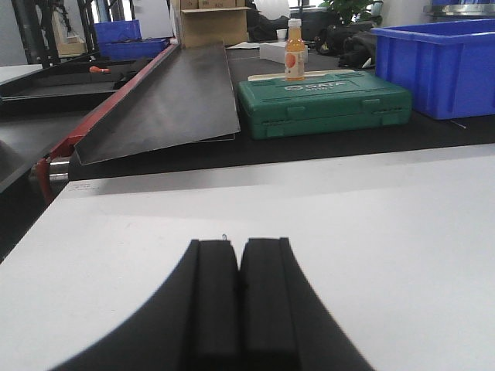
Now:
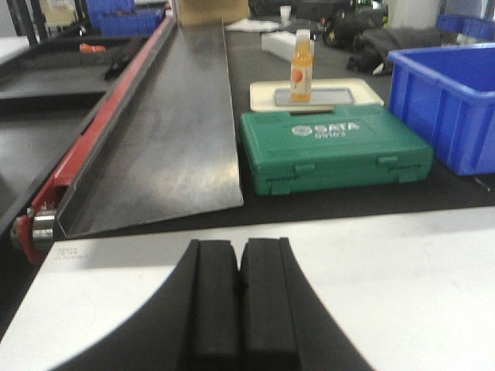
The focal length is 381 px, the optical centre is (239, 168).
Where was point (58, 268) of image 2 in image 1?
[72, 195]
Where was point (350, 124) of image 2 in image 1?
[338, 82]
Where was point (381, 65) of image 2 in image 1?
[369, 59]
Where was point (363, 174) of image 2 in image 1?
[350, 117]
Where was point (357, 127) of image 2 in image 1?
[344, 83]
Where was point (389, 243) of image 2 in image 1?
[374, 169]
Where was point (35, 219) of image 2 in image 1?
[52, 164]
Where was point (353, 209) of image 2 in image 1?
[341, 149]
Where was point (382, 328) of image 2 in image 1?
[366, 217]
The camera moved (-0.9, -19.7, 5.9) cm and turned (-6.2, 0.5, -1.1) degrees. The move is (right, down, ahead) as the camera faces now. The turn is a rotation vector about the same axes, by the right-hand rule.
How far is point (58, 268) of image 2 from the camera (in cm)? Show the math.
In image 1: (72, 195)
Lens distortion: small
Corrected for the turn = (72, 195) rotated by (6.2, -0.5, 1.1) degrees = (68, 150)
Parallax in y = 150 - 268 = -118 px
Pixels from centre = 150 - 168 = -18 px
Depth = (focal length * move down - pixels from centre * move ahead) / parallax = (381 * (-19.7) - (-18) * 5.9) / (-118) = (-7505.7 - (-106.2)) / (-118) = -7399.5 / (-118) = 62.7 cm
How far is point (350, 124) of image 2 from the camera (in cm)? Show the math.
In image 1: (338, 82)
Lens distortion: small
Corrected for the turn = (338, 82) rotated by (6.2, -0.5, 1.1) degrees = (340, 40)
Parallax in y = 40 - 124 = -84 px
Pixels from centre = 40 - 168 = -128 px
Depth = (focal length * move down - pixels from centre * move ahead) / parallax = (381 * (-19.7) - (-128) * 5.9) / (-84) = (-7505.7 - (-755.2)) / (-84) = -6750.5 / (-84) = 80.4 cm
